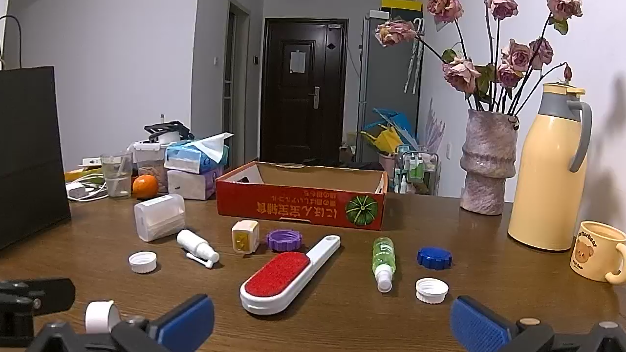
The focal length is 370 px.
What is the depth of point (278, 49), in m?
4.67
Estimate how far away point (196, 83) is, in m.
2.90
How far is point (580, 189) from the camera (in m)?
0.57
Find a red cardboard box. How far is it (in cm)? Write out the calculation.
Location: (342, 197)
Endpoints: (216, 186), (384, 201)
Size in the image = √((384 - 216)² + (201 - 186)²) = 169 px
Actual size ≈ 32.1 cm
Depth = focal length × actual size / size in the image = 370 × 32.1 / 169 = 70.3 cm
